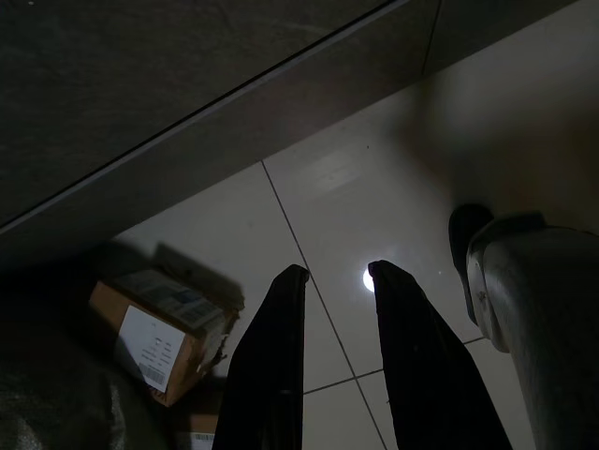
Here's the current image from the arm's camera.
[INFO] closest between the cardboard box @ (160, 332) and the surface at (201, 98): the surface at (201, 98)
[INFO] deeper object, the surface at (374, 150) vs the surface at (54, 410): the surface at (374, 150)
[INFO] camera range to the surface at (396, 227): 65 cm
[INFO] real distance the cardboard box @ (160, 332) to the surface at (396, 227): 42 cm
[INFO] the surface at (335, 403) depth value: 70 cm
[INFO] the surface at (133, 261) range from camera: 79 cm
